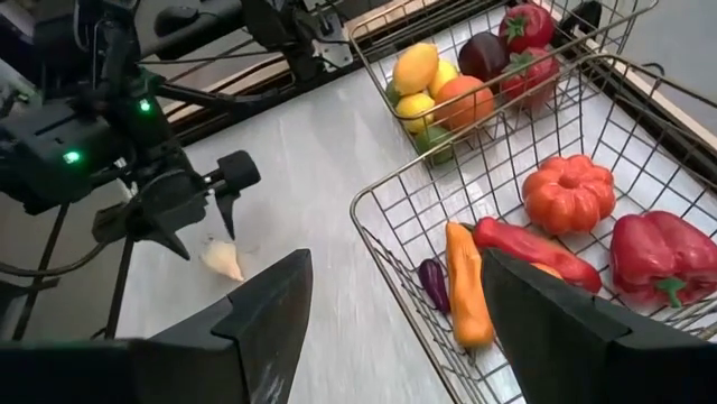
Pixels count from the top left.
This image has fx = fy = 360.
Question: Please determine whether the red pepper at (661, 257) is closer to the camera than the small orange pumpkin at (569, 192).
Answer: Yes.

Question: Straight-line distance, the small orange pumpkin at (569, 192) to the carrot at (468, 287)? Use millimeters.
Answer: Around 130 mm.

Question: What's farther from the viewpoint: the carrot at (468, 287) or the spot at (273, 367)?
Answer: The carrot at (468, 287).

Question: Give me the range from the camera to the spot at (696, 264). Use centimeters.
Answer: Around 27.9 cm.

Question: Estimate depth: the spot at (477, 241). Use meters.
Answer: Around 0.369 m.

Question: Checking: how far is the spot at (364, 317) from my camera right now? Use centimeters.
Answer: Around 39.7 cm.

